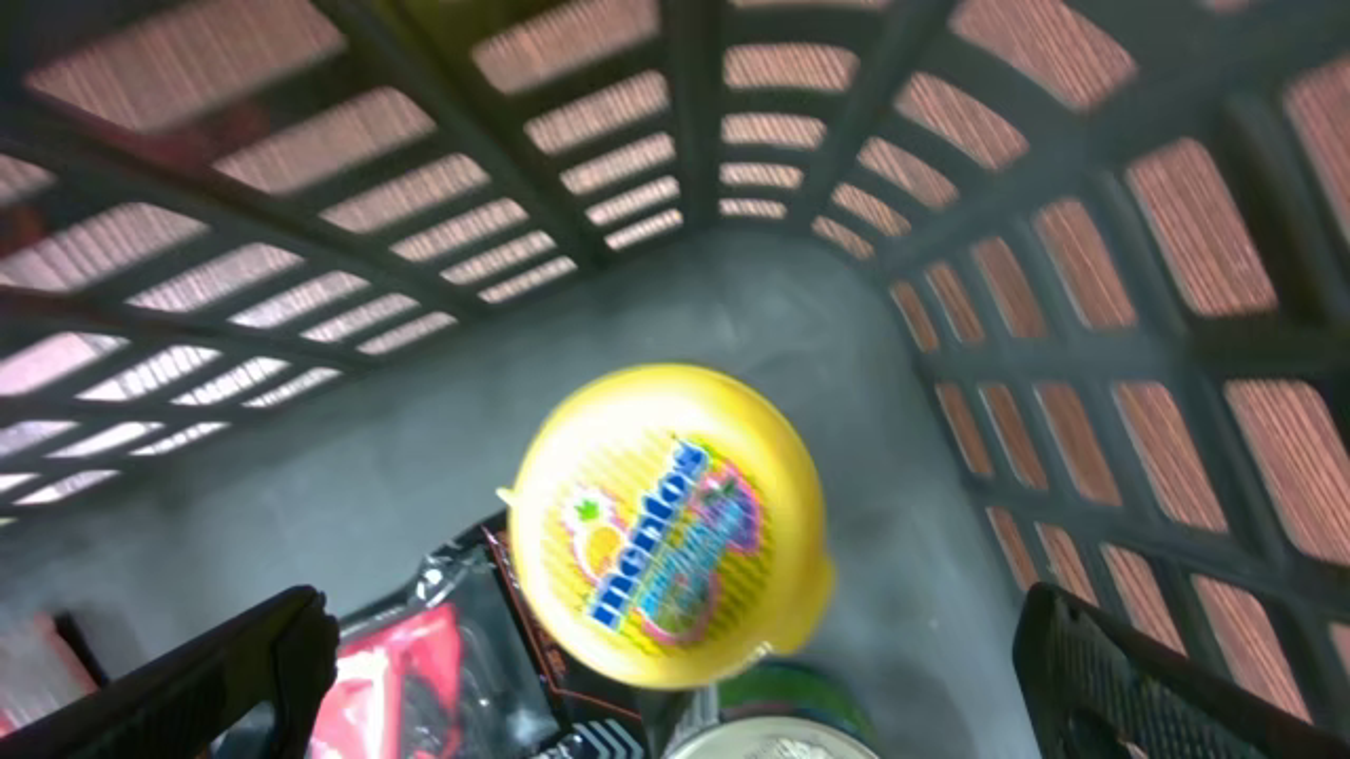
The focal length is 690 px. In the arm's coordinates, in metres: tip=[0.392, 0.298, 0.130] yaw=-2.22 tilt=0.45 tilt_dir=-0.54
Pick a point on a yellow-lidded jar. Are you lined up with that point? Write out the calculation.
Yellow-lidded jar: pixel (667, 504)
Where the gripper would land: (676, 583)
Error right in the image ≈ -0.001 m
Error up in the image ≈ 0.013 m
Image right, in the arm's axes = (cos(yaw), sin(yaw)) = (cos(-2.22), sin(-2.22)) = (-0.605, -0.797)
Image up, in the arm's axes = (-sin(yaw), cos(yaw)) = (0.797, -0.605)
Move = error right × image right + error up × image up = -0.001 × (-0.605, -0.797) + 0.013 × (0.797, -0.605) = (0.011, -0.007) m
Target = tip + move = (0.392, 0.298) + (0.011, -0.007) = (0.403, 0.291) m
Distance to move = √(0.011² + (-0.007)²) = 0.013 m
Lined up (within 0.02 m)? 0.013 < 0.02, so yes
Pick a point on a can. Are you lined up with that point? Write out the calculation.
Can: pixel (775, 713)
Where the gripper would land: (676, 583)
Error right in the image ≈ 0.024 m
Error up in the image ≈ -0.055 m
Image right, in the arm's axes = (cos(yaw), sin(yaw)) = (cos(-2.22), sin(-2.22)) = (-0.605, -0.797)
Image up, in the arm's axes = (-sin(yaw), cos(yaw)) = (0.797, -0.605)
Move = error right × image right + error up × image up = 0.024 × (-0.605, -0.797) + (-0.055) × (0.797, -0.605) = (-0.058, 0.014) m
Target = tip + move = (0.392, 0.298) + (-0.058, 0.014) = (0.334, 0.312) m
Distance to move = √((-0.058)² + 0.014²) = 0.060 m
Lined up (within 0.02 m)? 0.060 ≥ 0.02, so no
